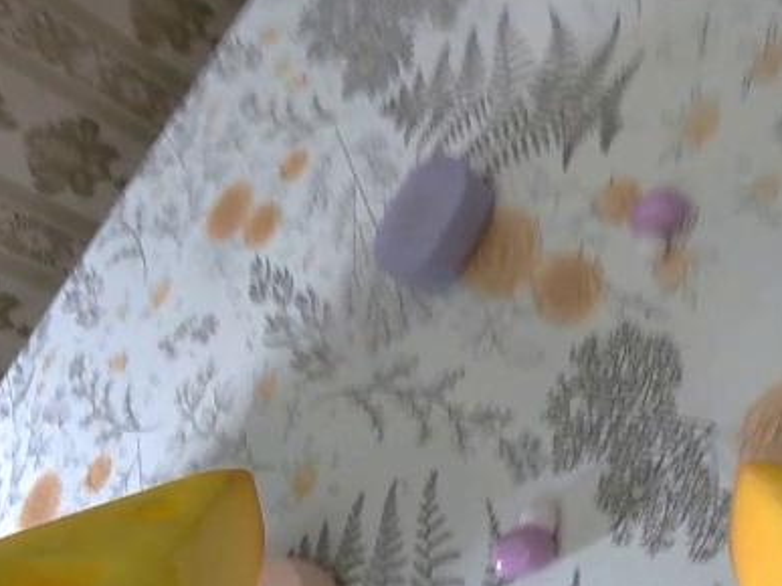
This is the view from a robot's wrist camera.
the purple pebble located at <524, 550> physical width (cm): 2
